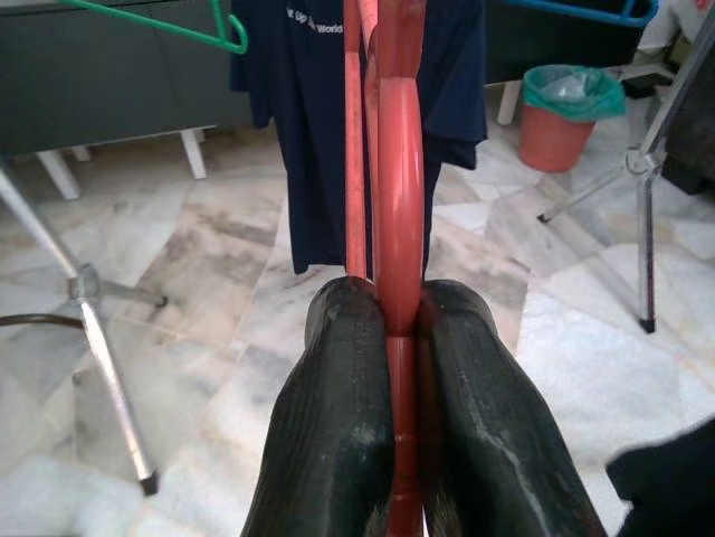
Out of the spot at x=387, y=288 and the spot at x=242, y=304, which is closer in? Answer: the spot at x=387, y=288
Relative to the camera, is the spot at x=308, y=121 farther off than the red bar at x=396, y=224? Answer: yes
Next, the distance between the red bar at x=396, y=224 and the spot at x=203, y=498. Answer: 32.6 inches
